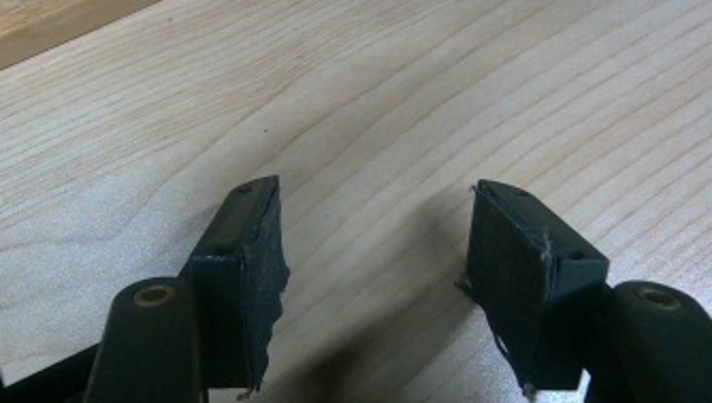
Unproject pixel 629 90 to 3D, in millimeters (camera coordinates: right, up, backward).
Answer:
(75, 31, -130)

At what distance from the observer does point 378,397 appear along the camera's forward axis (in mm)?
100

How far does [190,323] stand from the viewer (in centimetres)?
6.1

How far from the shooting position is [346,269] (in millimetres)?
109

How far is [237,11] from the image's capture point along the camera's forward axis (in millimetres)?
132

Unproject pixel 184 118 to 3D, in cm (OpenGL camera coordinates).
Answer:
(-4.5, 2.2, -12.0)

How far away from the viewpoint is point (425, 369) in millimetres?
103

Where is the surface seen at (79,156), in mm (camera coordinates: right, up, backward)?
(-71, 11, -115)

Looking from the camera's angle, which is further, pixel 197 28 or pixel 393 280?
pixel 197 28

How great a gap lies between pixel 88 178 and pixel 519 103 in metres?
0.114

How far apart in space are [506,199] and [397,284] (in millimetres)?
35

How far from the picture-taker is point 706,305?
0.111 m

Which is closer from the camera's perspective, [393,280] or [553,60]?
[393,280]

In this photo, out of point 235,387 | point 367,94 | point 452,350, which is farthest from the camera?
point 367,94

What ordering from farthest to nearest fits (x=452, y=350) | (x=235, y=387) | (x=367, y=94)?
(x=367, y=94) → (x=452, y=350) → (x=235, y=387)

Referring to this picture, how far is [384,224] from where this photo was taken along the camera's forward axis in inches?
4.47

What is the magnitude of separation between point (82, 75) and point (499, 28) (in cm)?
11.8

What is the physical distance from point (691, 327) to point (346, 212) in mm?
71

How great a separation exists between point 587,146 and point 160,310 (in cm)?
11.1

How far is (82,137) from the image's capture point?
116 mm

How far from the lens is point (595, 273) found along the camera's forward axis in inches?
2.75

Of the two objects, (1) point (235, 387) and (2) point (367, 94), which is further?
(2) point (367, 94)
